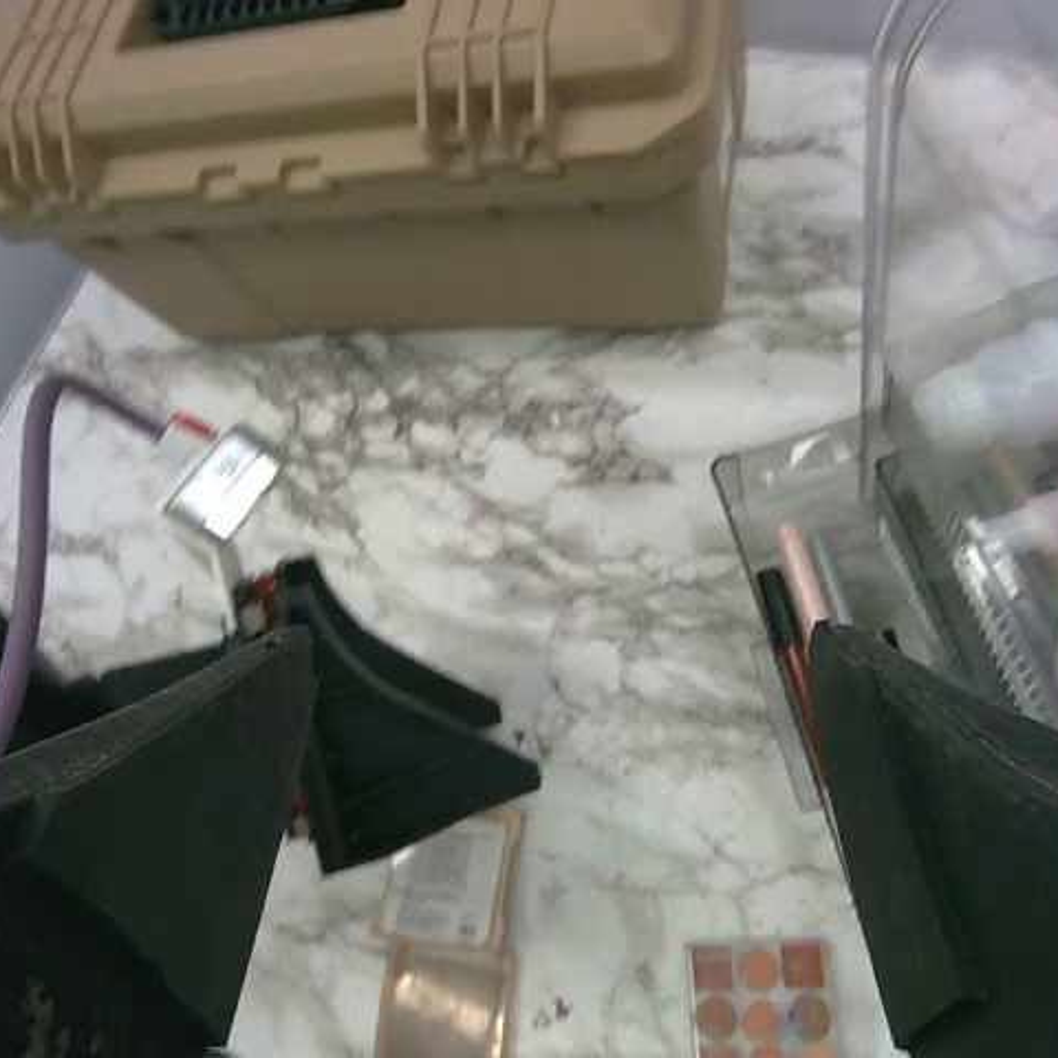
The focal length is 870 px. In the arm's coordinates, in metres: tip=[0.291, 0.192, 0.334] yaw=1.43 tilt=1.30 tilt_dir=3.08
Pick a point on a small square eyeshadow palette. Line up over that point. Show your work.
Small square eyeshadow palette: at (759, 992)
Spot straight below the gripper: (756, 822)
Offset right in the picture ~ -0.004 m
Offset up in the picture ~ -0.076 m
Picture right, in the arm's axes = (cos(yaw), sin(yaw)) = (cos(1.43), sin(1.43)) = (0.140, 0.990)
Picture up, in the arm's axes = (-sin(yaw), cos(yaw)) = (-0.990, 0.140)
Move = offset right * picture right + offset up * picture up = -0.004 * (0.140, 0.990) + (-0.076) * (-0.990, 0.140) = (0.075, -0.015) m
Target = tip + move = (0.291, 0.192) + (0.075, -0.015) = (0.366, 0.177) m
Length of the move = sqrt(0.075**2 + (-0.015)**2) = 0.076 m
Lined up to begin with (within 0.02 m)? 0.076 >= 0.02, so no
